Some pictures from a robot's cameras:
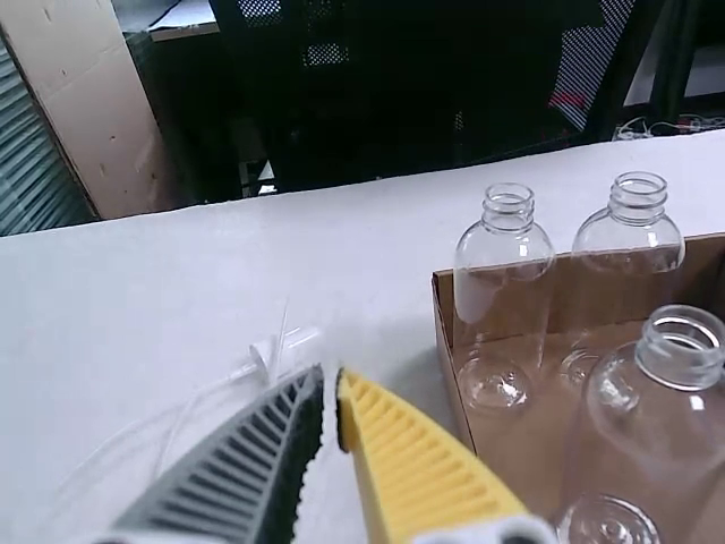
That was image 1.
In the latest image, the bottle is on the right.
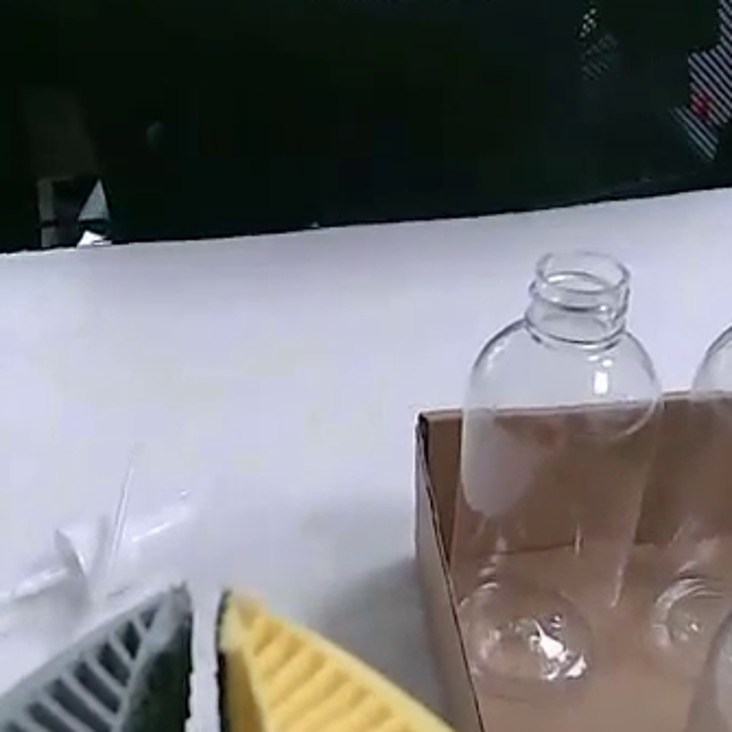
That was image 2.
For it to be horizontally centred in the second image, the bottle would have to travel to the left.
